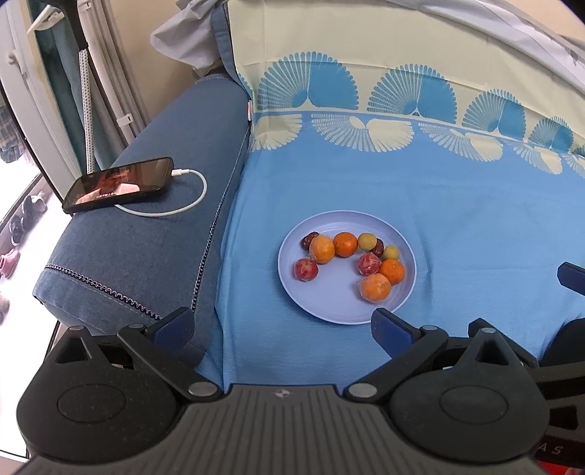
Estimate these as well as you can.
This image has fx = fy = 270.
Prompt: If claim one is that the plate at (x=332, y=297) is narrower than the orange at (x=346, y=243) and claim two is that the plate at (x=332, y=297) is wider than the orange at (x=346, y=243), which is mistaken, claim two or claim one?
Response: Claim one

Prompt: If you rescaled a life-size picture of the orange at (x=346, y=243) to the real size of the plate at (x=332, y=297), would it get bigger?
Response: Yes

